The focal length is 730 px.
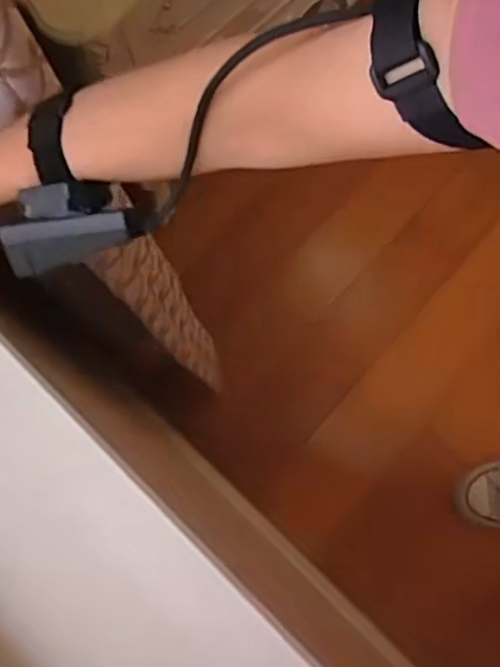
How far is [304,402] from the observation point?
1.479 m

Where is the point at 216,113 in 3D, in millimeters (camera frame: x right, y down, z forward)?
(-16, -105, 339)

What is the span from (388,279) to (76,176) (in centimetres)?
110.7

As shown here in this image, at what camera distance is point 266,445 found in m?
1.476

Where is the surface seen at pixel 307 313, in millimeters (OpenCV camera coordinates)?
(114, -46, 1450)

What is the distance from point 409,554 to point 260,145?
124.3 centimetres

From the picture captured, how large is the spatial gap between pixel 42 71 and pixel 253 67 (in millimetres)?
260

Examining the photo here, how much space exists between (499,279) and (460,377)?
21.0 centimetres

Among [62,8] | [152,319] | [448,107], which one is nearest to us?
[448,107]

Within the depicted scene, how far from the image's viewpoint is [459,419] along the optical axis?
4.838ft

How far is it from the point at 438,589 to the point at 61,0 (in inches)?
47.20

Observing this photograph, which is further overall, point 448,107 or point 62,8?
point 62,8

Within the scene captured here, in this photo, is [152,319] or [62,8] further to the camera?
[62,8]

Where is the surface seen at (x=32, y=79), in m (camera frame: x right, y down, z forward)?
(-0.150, -0.176, 0.498)

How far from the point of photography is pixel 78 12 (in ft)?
3.508

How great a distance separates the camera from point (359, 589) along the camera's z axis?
1.429 m

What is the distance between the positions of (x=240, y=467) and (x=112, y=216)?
1134mm

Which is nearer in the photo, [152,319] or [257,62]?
[257,62]

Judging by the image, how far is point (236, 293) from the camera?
1.448 meters

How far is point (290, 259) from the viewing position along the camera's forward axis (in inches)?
56.25

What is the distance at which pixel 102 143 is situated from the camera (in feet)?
1.200

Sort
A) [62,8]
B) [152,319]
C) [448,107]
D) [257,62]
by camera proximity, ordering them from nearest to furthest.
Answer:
[448,107], [257,62], [152,319], [62,8]

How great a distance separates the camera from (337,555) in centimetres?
145.2
